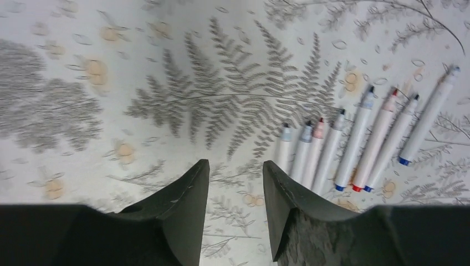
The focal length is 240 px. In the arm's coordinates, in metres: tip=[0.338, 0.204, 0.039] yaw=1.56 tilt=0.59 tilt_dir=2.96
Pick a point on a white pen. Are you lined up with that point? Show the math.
White pen: at (441, 93)
Spot straight below the gripper: (230, 145)
Error right in the picture ≈ 0.167 m
Error up in the picture ≈ 0.038 m
Picture right, in the arm's axes = (cos(yaw), sin(yaw)) = (cos(1.56), sin(1.56)) = (0.011, 1.000)
Picture up, in the arm's axes = (-sin(yaw), cos(yaw)) = (-1.000, 0.011)
Move = error right · picture right + error up · picture up = 0.167 · (0.011, 1.000) + 0.038 · (-1.000, 0.011) = (-0.036, 0.167) m
New position = tip + move = (0.338, 0.204) + (-0.036, 0.167) = (0.302, 0.371) m
Length of the move = √((-0.036)² + 0.167²) = 0.171 m
Lined up (within 0.02 m)? 0.171 ≥ 0.02, so no
